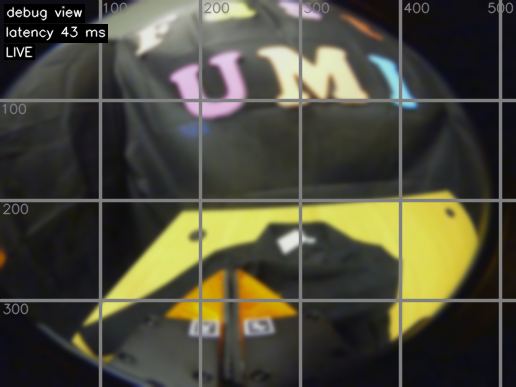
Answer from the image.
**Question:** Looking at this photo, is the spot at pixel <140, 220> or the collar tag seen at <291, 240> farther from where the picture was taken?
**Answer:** the spot at pixel <140, 220>

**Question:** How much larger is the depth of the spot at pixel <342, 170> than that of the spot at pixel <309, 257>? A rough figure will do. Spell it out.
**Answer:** twelve inches

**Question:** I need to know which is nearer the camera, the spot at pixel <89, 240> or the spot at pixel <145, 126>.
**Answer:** the spot at pixel <89, 240>

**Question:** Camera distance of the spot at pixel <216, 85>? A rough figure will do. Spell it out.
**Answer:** twenty-one inches

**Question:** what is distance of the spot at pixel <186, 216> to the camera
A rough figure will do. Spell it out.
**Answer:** twenty-two inches

